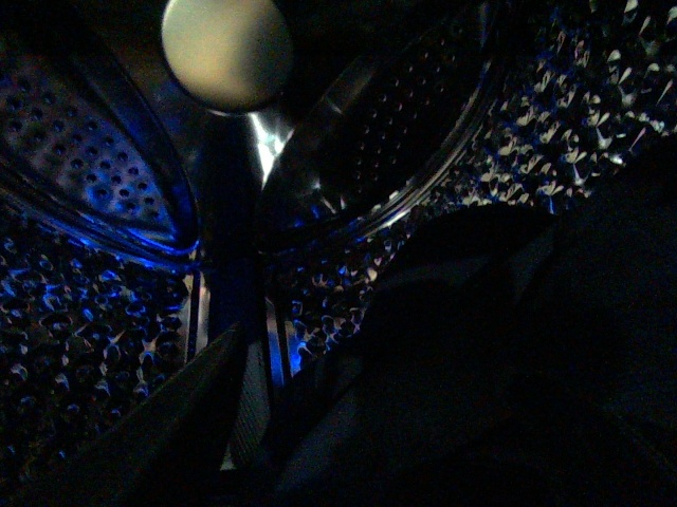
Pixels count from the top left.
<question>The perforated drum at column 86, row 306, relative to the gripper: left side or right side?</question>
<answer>left</answer>
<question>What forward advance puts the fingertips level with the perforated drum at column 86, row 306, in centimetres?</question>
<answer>21.8 cm</answer>
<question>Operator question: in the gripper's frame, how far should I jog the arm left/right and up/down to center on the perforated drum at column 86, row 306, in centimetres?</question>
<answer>left by 23.0 cm, down by 15.2 cm</answer>
